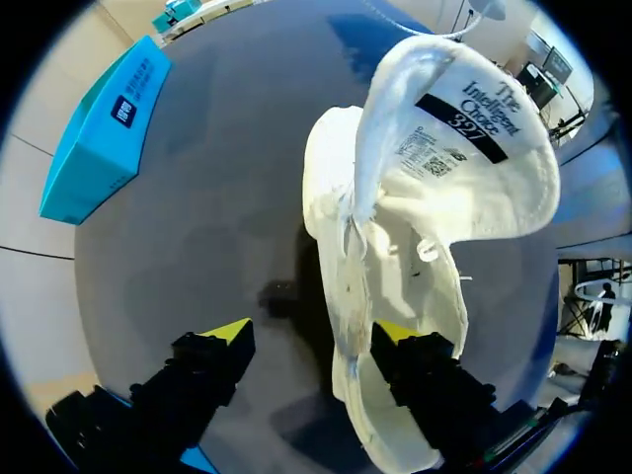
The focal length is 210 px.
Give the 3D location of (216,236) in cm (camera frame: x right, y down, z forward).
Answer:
(-10.4, -0.6, 20.6)

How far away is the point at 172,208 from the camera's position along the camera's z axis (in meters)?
0.218

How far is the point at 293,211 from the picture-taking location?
0.202m

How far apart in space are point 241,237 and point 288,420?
21.5 cm

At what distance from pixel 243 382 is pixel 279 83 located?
1.257ft

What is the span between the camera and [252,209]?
0.677ft

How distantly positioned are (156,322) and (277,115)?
308 millimetres

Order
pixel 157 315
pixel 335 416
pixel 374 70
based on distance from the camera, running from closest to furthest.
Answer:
pixel 335 416 < pixel 157 315 < pixel 374 70

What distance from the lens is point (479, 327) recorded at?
6.57 inches

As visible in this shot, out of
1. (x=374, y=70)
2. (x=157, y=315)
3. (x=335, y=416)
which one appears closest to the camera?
(x=335, y=416)

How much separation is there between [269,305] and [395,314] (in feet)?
0.383

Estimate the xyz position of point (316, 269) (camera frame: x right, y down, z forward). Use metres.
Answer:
(0.002, 0.025, 0.193)

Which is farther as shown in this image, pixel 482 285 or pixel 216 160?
pixel 216 160

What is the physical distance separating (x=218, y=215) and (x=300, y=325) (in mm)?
143

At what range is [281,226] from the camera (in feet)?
0.660

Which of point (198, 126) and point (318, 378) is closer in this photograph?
point (318, 378)

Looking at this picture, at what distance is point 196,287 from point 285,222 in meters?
0.125

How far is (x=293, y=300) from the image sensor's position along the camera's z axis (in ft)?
0.627

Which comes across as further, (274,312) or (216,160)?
(216,160)

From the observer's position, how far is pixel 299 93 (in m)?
0.224

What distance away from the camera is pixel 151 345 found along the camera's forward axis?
197 millimetres

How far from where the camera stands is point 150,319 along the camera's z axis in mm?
202

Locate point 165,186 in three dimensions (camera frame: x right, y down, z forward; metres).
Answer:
(-0.202, -0.076, 0.224)
